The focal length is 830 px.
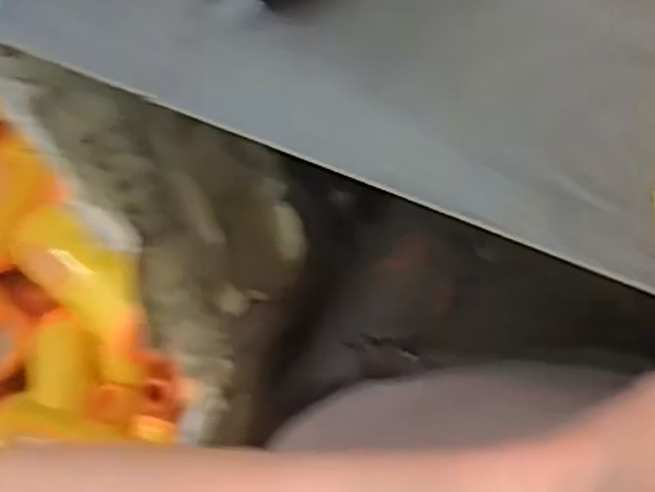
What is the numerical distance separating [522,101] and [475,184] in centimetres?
3.1

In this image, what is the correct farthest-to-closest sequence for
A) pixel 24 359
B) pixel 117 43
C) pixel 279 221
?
pixel 24 359 → pixel 279 221 → pixel 117 43

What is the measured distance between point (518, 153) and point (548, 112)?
1.6 centimetres

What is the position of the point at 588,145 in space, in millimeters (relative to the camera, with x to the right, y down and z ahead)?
(81, -31, 249)

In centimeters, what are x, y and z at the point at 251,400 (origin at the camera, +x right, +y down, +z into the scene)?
(-3.3, 6.9, 39.9)

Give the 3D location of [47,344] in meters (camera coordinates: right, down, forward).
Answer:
(-0.189, 0.065, 0.613)

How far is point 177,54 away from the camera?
0.279 meters

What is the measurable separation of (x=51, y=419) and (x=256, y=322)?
0.863 feet

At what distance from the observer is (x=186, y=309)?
1.262 feet

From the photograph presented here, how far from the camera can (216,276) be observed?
0.398 meters

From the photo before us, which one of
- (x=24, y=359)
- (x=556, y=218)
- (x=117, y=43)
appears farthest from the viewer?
(x=24, y=359)

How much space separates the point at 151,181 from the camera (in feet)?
1.292

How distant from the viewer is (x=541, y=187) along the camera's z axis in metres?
0.254

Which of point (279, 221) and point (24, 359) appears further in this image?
point (24, 359)

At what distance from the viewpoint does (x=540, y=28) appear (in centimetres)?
25.2

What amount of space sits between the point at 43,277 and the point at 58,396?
81 millimetres

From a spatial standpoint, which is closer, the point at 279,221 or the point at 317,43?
the point at 317,43

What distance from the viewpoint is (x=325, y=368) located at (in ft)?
1.221

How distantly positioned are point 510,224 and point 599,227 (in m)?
0.027

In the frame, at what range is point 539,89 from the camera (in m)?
0.254

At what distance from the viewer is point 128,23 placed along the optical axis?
0.939ft

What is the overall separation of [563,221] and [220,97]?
11.8 cm
